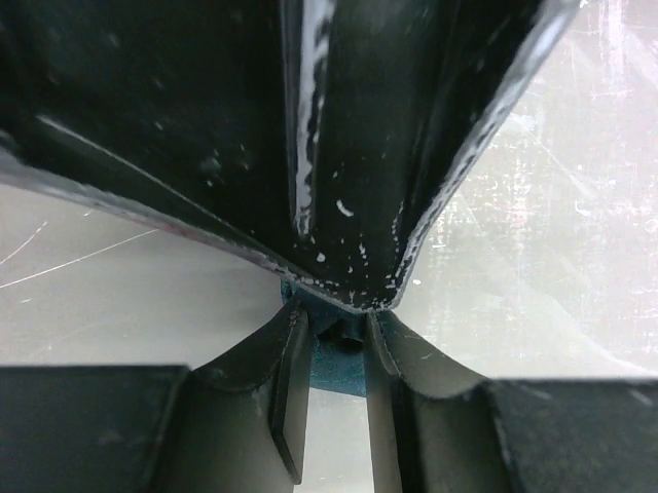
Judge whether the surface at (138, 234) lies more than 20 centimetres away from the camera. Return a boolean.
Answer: False
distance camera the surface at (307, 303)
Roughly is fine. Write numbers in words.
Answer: Thirteen centimetres.
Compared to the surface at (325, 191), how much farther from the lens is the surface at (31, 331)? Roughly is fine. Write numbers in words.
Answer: Ten centimetres.
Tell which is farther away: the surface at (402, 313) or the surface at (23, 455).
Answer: The surface at (402, 313).
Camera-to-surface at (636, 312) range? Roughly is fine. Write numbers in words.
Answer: Sixteen centimetres.
